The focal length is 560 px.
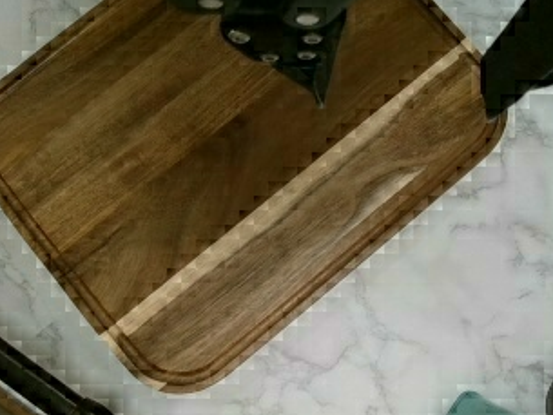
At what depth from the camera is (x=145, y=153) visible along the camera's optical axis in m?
0.47

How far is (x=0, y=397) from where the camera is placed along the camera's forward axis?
0.45 m

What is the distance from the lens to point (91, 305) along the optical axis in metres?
0.46

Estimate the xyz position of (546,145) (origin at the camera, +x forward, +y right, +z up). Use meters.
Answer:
(0.484, 0.237, 0.054)

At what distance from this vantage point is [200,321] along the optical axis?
45.3 centimetres

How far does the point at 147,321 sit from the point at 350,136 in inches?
8.86

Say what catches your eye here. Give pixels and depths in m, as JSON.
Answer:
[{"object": "cutting board", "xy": [205, 202], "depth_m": 0.466}]

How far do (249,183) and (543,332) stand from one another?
0.28 metres

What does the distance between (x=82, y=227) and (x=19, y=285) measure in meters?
0.07

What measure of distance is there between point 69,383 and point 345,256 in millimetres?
246

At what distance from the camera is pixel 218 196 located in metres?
0.47

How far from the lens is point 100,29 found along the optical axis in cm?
48.8

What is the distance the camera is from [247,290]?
45.5 cm

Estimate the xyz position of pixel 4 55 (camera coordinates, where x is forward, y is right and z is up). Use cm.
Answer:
(49.4, -23.4, 13.2)

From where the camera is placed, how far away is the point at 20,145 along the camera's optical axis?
0.48m
